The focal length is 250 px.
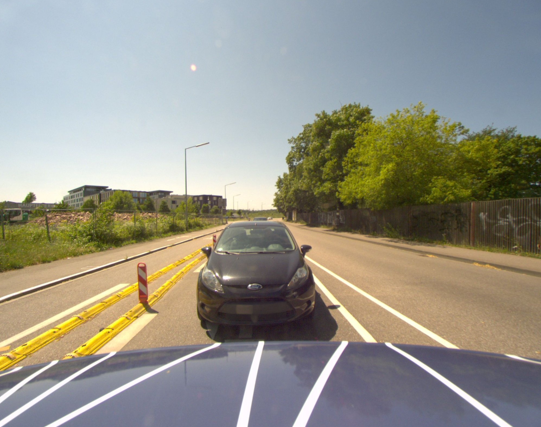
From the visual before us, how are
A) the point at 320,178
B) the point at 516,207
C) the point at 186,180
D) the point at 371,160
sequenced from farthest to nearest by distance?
the point at 320,178
the point at 186,180
the point at 371,160
the point at 516,207

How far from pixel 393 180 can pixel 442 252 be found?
526 centimetres

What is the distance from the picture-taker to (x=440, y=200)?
521 inches

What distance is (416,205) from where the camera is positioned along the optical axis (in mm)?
15019

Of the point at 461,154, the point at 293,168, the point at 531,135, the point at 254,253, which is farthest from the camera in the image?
the point at 531,135

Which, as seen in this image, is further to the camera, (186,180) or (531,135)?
(531,135)

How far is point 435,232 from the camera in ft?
43.8

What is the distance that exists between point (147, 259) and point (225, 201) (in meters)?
36.7

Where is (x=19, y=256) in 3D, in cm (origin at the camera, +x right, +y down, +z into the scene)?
(-991, 169, 933)

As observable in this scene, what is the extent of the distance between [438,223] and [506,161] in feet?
162

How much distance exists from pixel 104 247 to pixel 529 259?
1685 centimetres

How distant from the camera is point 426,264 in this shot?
905 cm

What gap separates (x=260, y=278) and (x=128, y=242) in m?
13.9

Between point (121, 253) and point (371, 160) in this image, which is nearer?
point (121, 253)

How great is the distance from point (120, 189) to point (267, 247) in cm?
7152

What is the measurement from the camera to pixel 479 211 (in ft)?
35.9

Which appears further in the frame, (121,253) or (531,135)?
(531,135)

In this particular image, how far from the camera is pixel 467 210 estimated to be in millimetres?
11514

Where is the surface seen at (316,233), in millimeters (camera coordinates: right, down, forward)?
(4420, 1915, 24102)

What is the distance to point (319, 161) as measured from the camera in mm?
25516

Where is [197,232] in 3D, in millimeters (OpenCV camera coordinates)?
(-7678, 2000, 25365)

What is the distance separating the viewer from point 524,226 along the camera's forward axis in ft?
30.5

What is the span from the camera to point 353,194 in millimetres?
17459
